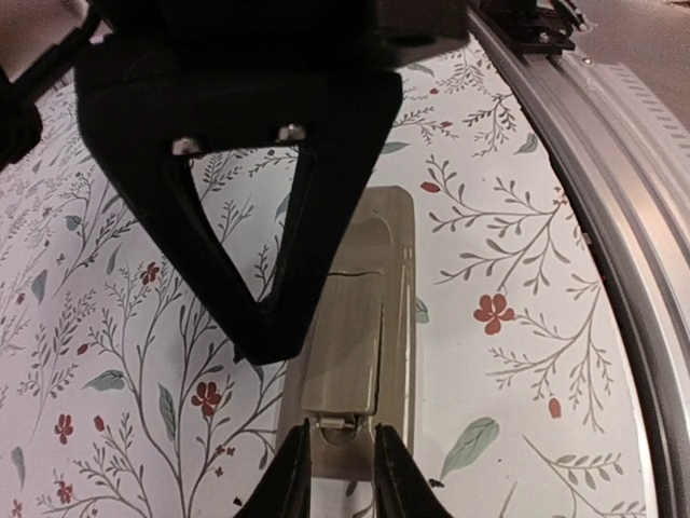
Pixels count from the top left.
So how far away from us is the surface at x=330, y=76 in this picture (cm)?
6.5 cm

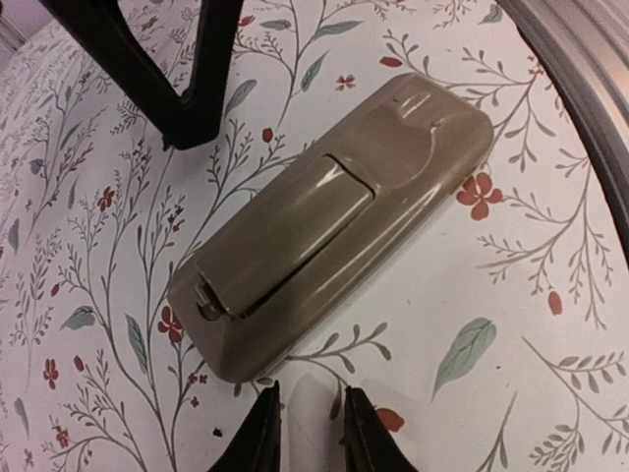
So how far away from us is the surface at x=225, y=115 in this picture (cm)?
16.0 cm

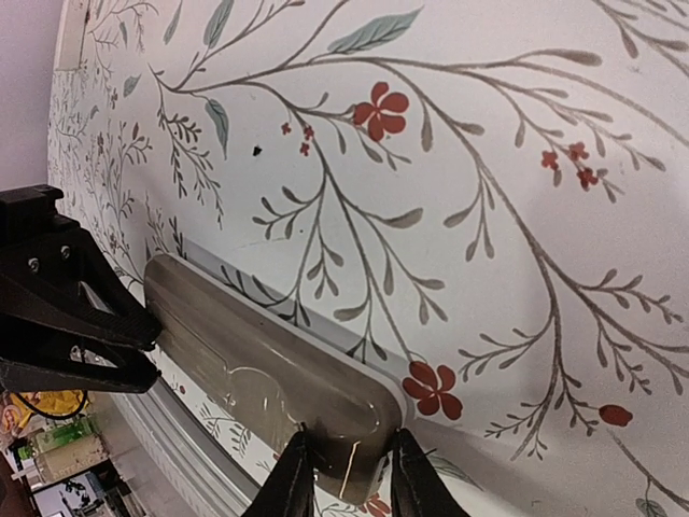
So how far away from us is the surface at x=564, y=158 in this picture (cm)?
6.3 cm

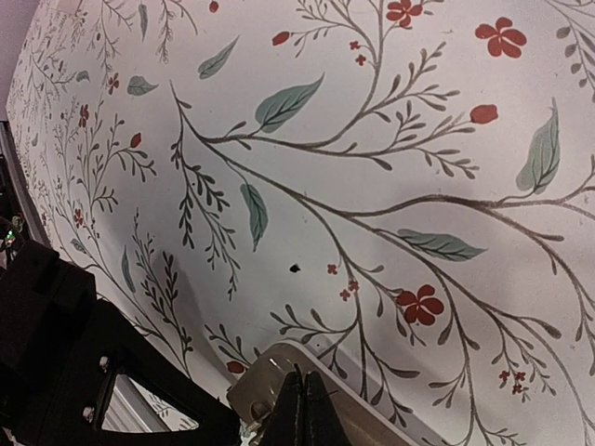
So how far away from us is the surface at x=506, y=310 in this picture (cm)?
8.6 cm

